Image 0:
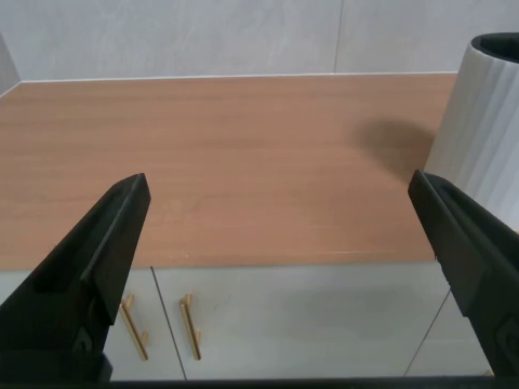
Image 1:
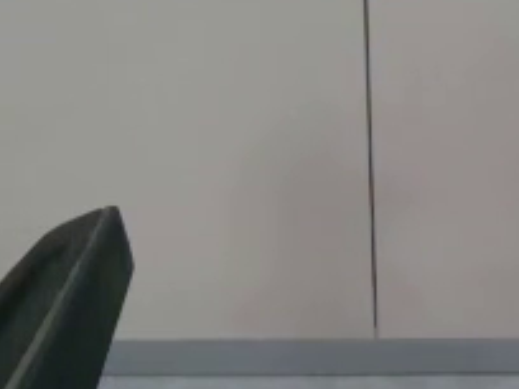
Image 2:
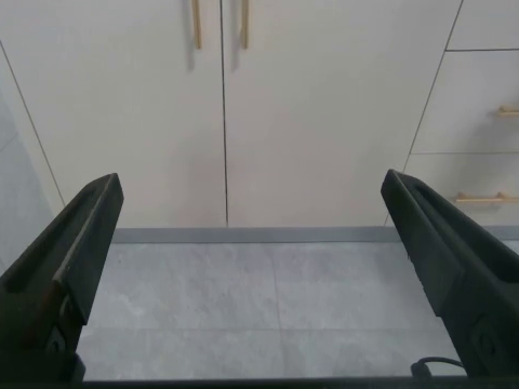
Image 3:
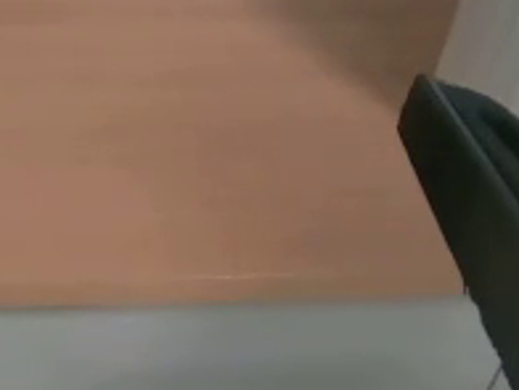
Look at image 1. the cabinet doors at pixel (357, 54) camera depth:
0.723 m.
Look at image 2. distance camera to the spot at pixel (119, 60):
0.637 m.
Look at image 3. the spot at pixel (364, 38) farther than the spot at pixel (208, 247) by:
0.174 m.
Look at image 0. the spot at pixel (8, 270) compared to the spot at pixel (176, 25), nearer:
The spot at pixel (8, 270).
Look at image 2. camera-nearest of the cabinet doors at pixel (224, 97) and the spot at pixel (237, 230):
The cabinet doors at pixel (224, 97).
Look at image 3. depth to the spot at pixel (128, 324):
0.429 m.
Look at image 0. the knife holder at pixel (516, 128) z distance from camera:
0.362 m.
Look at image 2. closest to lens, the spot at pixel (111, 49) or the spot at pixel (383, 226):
The spot at pixel (111, 49).
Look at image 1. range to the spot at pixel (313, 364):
1.027 m.
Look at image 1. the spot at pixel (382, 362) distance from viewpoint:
1.010 m.
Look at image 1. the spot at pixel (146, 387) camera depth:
1.047 m.
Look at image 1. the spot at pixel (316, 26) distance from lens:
0.715 m.
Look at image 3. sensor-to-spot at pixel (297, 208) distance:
0.470 m.
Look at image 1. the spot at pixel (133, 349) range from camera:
1.025 m.
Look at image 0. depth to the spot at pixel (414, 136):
0.624 m.
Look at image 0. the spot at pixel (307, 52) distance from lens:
0.844 m.
